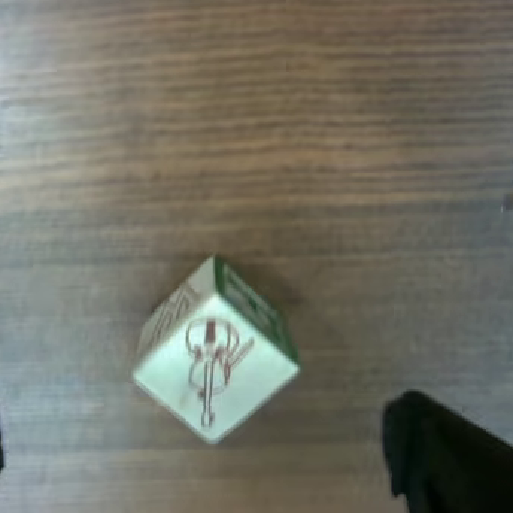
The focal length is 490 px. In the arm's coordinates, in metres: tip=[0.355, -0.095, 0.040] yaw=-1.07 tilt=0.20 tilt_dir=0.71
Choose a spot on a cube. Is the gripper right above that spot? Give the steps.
Cube: pixel (218, 358)
Going straight down, the gripper lands at: (201, 365)
Gap right in the picture ≈ 0.004 m
Gap up in the picture ≈ 0.001 m
Picture right, in the arm's axes = (cos(yaw), sin(yaw)) = (cos(-1.07), sin(-1.07)) = (0.480, -0.877)
Picture up, in the arm's axes = (-sin(yaw), cos(yaw)) = (0.877, 0.480)
Move = gap right * picture right + gap up * picture up = 0.004 * (0.480, -0.877) + 0.001 * (0.877, 0.480) = (0.003, -0.003) m
New position = tip + move = (0.355, -0.095) + (0.003, -0.003) = (0.358, -0.098) m
Distance to move = sqrt(0.003^2 + (-0.003)^2) = 0.004 m
Lined up (within 0.02 m)? 0.004 < 0.02, so yes
